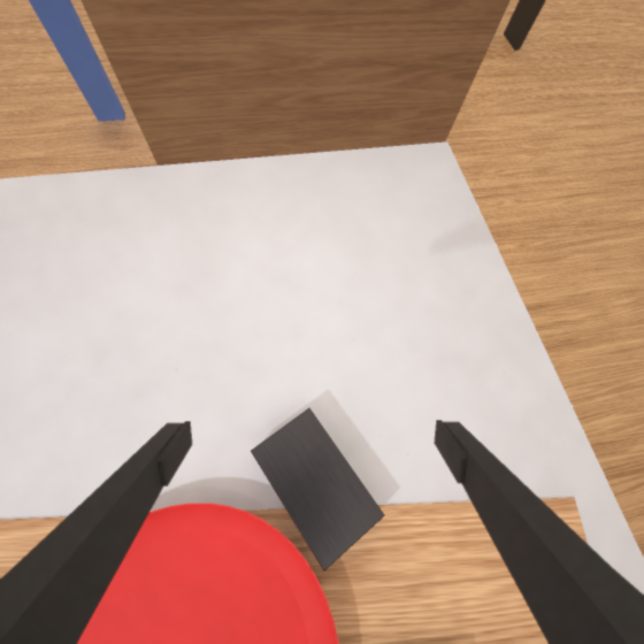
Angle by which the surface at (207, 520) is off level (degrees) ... 27
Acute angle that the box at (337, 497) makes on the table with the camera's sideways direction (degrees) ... 54
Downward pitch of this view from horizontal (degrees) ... 67
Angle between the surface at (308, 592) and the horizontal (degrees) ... 31
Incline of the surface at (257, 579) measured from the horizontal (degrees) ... 0
